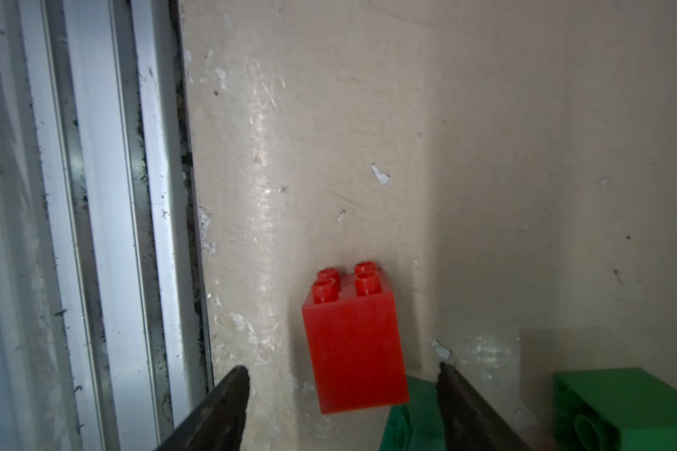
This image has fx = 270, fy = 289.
> Please report the left/right offset of the metal rail at (104, 205) from the gripper. Reply in plain English.
Laterally, the metal rail at (104, 205) lies away from the gripper tips by 10.9 cm to the left.
> Estimate the vertical offset, in the end effector's frame, from the end-effector axis to the metal rail at (104, 205). Reply in plain English.
In the wrist view, the vertical jog that puts the tool tip in line with the metal rail at (104, 205) is 4.3 cm up.
> Along the approach direction, how far is the metal rail at (104, 205) past the fingertips? Reply in plain English.
In the gripper's forward direction, the gap from the tips to the metal rail at (104, 205) measures 5.5 cm.
